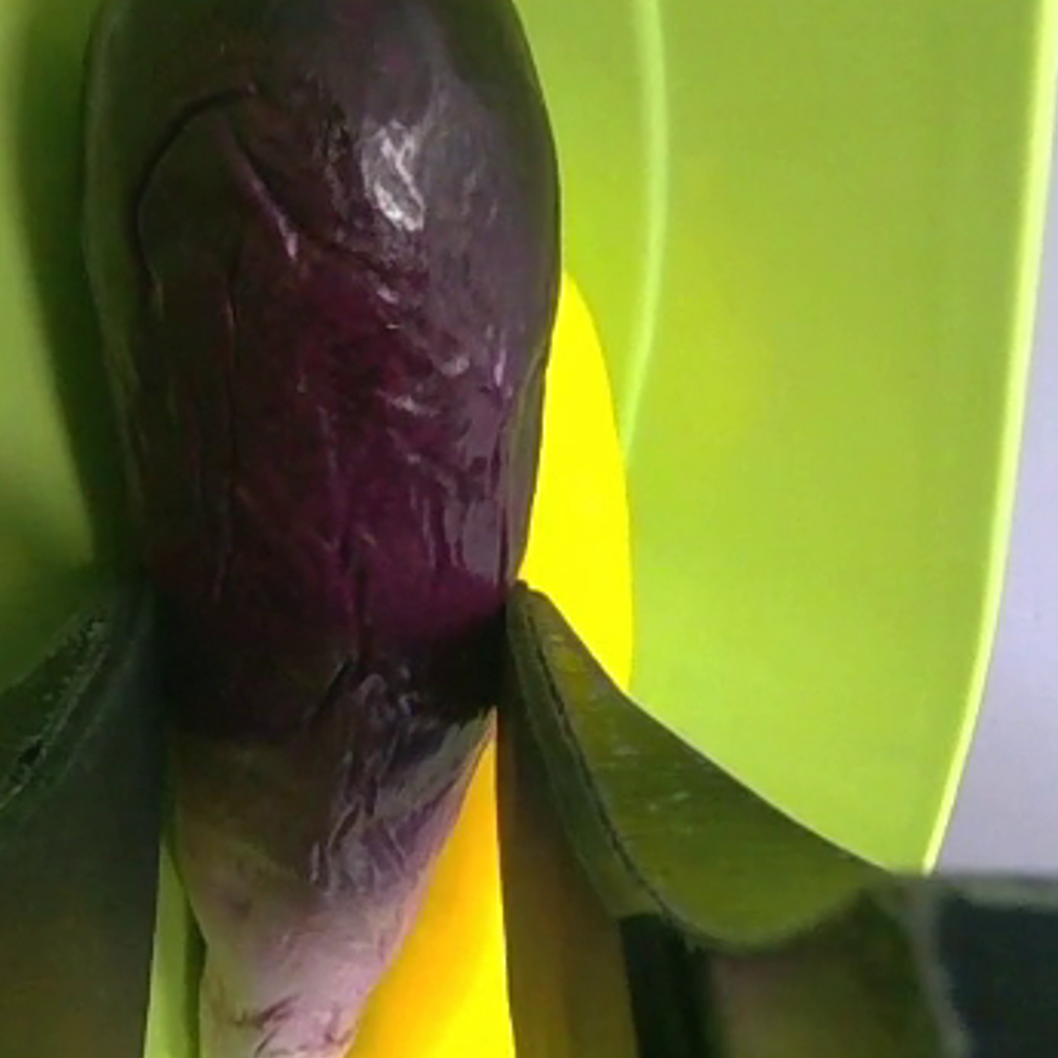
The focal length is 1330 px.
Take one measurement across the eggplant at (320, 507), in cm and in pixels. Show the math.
Real span ≈ 3.8 cm
Edge pixels: (135, 531), (530, 481)
Apparent span = √((530 - 135)² + (531 - 481)²) = 398 px
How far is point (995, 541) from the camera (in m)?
0.185
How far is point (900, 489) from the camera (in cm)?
18.4
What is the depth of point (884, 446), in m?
0.179
